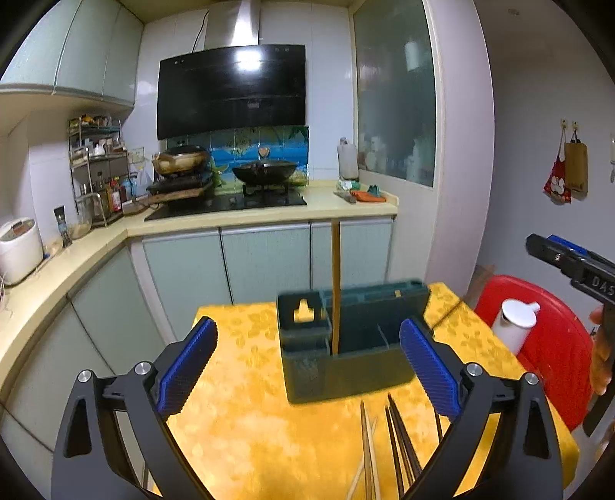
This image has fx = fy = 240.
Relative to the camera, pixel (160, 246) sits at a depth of 85 centimeters.
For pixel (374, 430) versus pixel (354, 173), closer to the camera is pixel (374, 430).
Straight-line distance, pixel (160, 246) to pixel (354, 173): 110 centimeters.
